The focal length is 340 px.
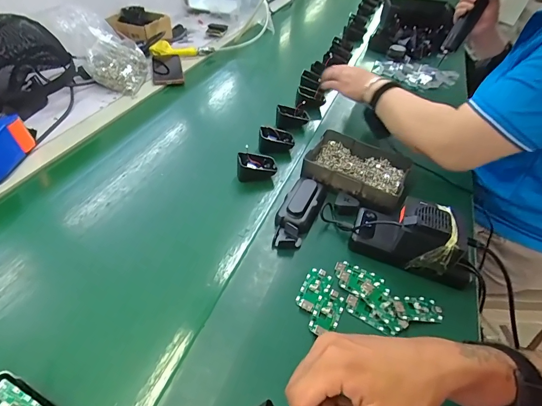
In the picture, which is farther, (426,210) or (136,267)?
(136,267)

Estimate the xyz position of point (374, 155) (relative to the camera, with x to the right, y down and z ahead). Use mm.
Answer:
(182, -86, 621)

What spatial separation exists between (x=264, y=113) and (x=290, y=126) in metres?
0.22

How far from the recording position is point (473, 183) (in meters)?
0.68

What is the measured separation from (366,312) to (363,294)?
0.02m

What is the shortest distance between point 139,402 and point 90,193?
34.3 cm

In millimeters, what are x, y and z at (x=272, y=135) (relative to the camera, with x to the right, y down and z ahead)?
(2, -130, 656)

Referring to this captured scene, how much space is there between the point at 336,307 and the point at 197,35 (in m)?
1.00

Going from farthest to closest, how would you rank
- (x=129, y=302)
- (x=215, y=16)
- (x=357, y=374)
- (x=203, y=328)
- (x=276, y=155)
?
(x=215, y=16)
(x=276, y=155)
(x=129, y=302)
(x=203, y=328)
(x=357, y=374)

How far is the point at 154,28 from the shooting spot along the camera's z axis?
3.105 feet

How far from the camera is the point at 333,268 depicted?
1.544 feet

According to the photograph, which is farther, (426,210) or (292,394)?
(426,210)

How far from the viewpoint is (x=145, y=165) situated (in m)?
0.60

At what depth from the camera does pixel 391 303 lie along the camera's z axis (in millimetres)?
431

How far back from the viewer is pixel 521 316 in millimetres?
797

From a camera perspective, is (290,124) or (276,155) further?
(290,124)

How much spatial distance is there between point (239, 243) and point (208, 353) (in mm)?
159

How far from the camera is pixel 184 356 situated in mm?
370

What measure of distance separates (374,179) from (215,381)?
389 mm

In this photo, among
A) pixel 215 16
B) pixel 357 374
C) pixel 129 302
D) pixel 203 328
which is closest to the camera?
pixel 357 374

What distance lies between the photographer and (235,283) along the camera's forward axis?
17.39 inches

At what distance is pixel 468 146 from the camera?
0.54m

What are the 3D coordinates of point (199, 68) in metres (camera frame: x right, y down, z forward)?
(-0.215, -0.405, 1.005)
